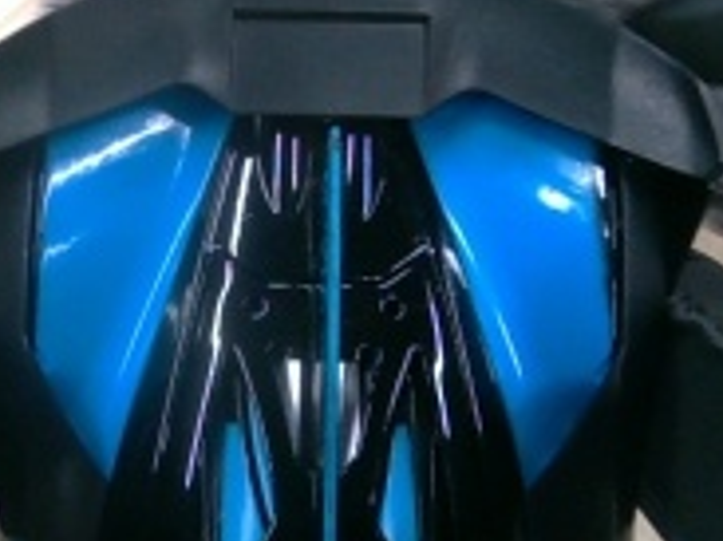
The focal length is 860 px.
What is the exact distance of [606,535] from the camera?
0.272ft

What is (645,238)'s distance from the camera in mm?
78

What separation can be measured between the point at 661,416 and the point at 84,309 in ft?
0.172

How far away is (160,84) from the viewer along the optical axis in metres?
0.068

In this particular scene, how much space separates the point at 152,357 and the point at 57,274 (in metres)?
0.011

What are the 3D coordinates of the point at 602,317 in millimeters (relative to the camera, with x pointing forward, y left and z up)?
(78, -20, -4)

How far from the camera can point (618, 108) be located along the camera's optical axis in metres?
0.074

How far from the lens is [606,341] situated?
0.079m

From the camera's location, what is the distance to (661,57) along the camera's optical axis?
0.248 feet

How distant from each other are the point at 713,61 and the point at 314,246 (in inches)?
2.20

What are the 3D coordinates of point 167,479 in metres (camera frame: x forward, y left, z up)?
(0.075, 0.017, -0.019)

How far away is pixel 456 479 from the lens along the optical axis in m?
0.079

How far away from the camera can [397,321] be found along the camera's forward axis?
7.7 centimetres

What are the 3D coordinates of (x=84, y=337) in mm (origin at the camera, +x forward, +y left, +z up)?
(72, 24, -6)

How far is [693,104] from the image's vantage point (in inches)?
2.97

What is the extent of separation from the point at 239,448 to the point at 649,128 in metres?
0.044
